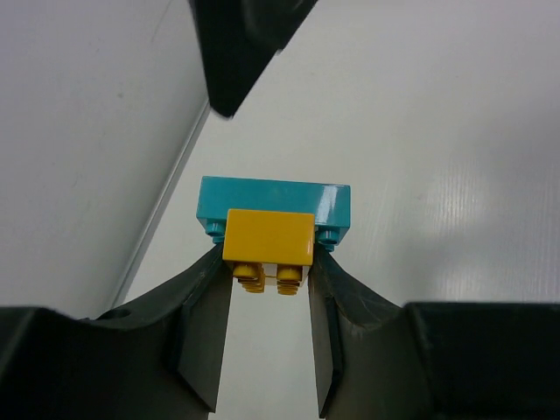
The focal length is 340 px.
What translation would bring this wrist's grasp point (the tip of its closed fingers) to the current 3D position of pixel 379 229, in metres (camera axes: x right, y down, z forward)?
(0.129, 0.003, 0.283)

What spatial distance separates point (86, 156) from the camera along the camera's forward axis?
1.895 ft

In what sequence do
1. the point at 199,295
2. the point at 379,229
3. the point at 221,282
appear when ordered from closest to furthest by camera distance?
the point at 199,295
the point at 221,282
the point at 379,229

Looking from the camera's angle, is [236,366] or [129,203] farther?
[129,203]

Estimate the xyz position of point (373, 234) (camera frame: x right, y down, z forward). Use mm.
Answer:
(115, 25, 433)

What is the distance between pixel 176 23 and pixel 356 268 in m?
0.636

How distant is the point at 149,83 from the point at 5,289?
0.432m

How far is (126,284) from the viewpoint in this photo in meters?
0.605

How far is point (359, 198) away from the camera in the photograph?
18.34 inches

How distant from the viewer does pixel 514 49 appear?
18.25 inches

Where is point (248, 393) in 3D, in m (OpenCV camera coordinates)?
(-0.042, 0.217, 0.412)

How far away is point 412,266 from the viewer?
395 mm

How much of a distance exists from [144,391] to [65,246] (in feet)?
1.965

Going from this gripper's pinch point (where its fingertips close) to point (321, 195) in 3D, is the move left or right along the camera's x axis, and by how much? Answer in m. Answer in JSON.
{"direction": "right", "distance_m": 0.022}

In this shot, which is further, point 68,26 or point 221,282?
point 68,26

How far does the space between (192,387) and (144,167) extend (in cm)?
65.8

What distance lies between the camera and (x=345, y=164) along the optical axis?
0.500 meters

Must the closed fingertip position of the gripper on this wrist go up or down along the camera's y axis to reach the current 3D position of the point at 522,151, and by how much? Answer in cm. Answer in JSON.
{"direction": "up", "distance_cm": 9.0}

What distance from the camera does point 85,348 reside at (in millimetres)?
45

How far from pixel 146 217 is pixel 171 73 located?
1.002 feet

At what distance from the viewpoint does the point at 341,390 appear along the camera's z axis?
0.066 meters

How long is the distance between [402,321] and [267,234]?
8.2 centimetres

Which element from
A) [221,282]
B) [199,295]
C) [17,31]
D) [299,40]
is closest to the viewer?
[199,295]

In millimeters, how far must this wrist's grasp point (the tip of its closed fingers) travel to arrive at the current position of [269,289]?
324

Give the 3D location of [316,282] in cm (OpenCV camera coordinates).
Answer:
(1.1, 2.1, 10.8)

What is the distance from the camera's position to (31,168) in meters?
0.510

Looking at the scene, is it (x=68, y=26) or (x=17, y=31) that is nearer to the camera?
(x=17, y=31)
